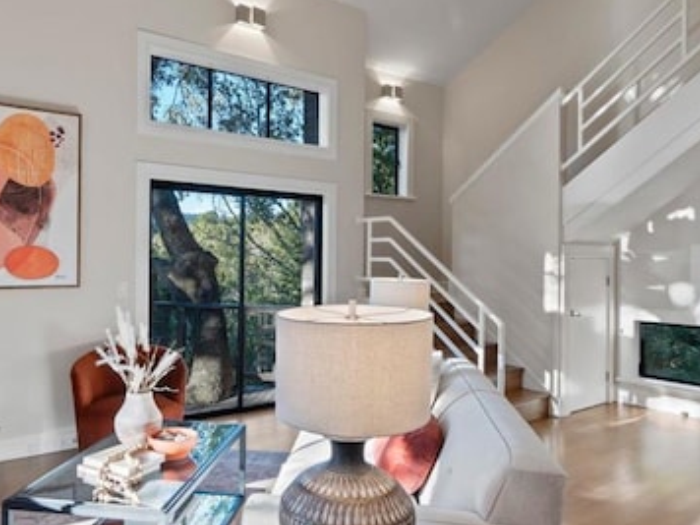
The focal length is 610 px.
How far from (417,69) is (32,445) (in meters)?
5.43

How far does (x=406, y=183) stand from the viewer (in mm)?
7060

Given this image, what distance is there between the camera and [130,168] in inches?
173

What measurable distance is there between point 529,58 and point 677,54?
1.49 meters

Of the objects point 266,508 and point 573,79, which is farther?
point 573,79

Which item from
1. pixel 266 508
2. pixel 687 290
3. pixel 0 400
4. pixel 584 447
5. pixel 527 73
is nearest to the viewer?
pixel 266 508

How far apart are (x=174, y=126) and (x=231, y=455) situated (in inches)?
97.0

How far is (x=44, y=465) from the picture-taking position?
3.83 m

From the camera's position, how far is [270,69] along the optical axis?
5.15 metres

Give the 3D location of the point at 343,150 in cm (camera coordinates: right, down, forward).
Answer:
(-8, -104, 569)

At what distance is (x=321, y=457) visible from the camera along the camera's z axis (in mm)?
2758

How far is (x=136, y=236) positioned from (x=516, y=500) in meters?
3.44

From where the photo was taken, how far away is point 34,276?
155 inches

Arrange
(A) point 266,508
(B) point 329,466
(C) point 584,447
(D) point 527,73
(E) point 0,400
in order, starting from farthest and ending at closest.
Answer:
(D) point 527,73, (C) point 584,447, (E) point 0,400, (A) point 266,508, (B) point 329,466

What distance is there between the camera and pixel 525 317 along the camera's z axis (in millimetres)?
5883

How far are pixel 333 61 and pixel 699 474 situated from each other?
4270mm

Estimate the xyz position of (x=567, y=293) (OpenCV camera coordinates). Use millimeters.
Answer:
(1922, 277, 5629)

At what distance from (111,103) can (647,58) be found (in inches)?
192

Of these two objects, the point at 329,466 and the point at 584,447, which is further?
the point at 584,447

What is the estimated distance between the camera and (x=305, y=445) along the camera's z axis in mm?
3101

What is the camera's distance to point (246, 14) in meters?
4.92

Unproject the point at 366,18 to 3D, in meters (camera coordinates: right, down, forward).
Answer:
(0.15, -2.36, 5.93)

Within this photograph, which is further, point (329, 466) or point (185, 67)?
point (185, 67)
